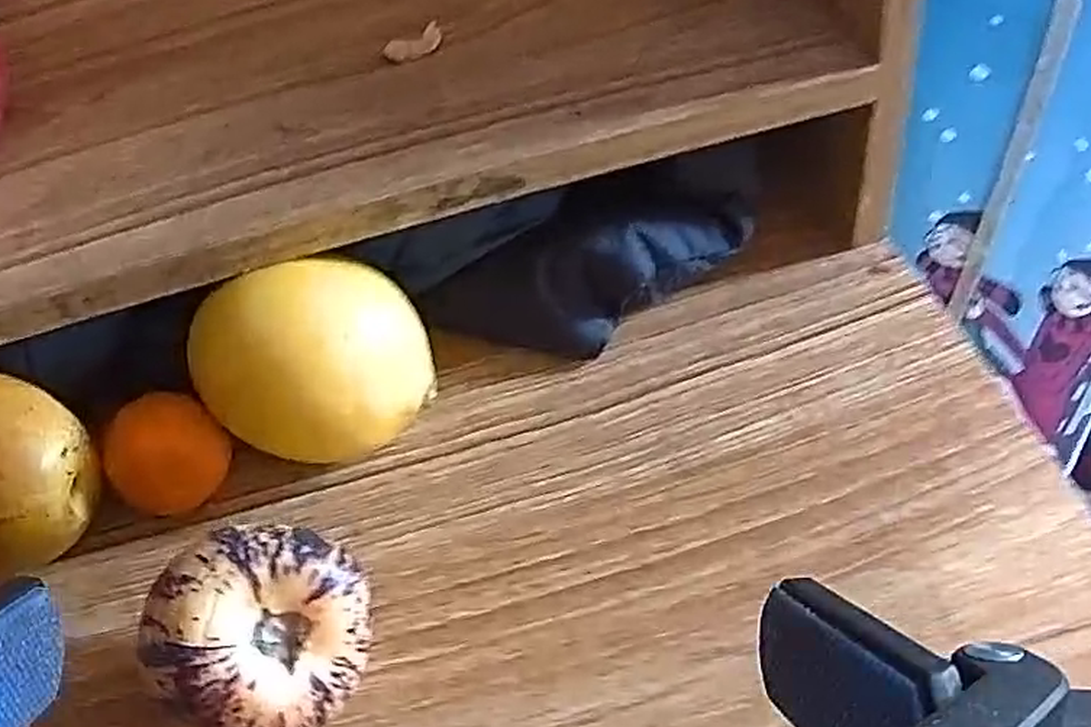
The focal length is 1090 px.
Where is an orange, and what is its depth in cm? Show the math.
Location: (161, 451)
Edge pixels: (120, 409), (209, 498)
Size in pixels = sqrt((209 - 120)^2 + (498 - 409)^2) = 126 px
True size ≈ 3.3 cm
Distance from the camera = focal length * true size / size in pixels = 1090 * 3.3 / 126 = 28.5 cm
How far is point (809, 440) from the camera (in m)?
0.273
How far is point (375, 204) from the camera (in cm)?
26.5
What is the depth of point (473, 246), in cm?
30.0
